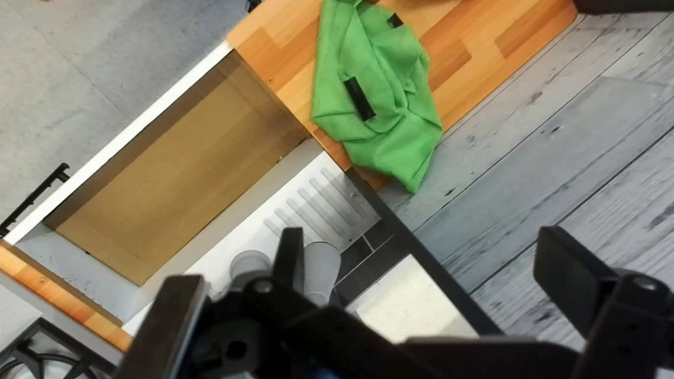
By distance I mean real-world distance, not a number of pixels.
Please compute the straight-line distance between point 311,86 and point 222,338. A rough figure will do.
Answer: About 389 millimetres.
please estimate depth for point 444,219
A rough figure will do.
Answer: About 411 millimetres.
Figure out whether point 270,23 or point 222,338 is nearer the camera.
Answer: Point 222,338.
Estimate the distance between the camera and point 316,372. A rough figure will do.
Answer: About 98 millimetres.
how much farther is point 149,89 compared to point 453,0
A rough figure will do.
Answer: About 507 millimetres.
